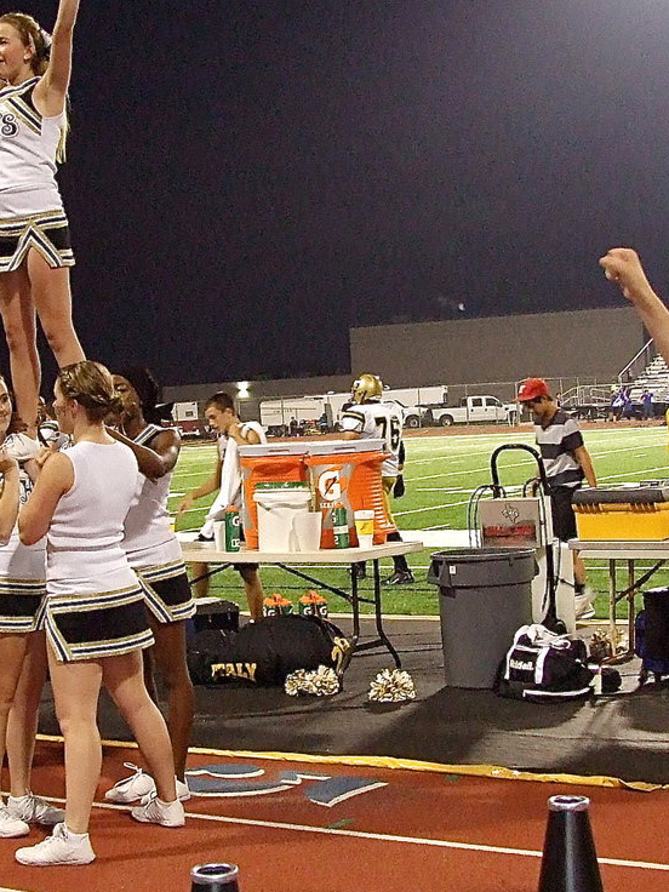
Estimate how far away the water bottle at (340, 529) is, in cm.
866.4
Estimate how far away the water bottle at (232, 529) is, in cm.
903.1
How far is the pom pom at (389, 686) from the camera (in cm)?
853.1
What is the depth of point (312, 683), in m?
8.82
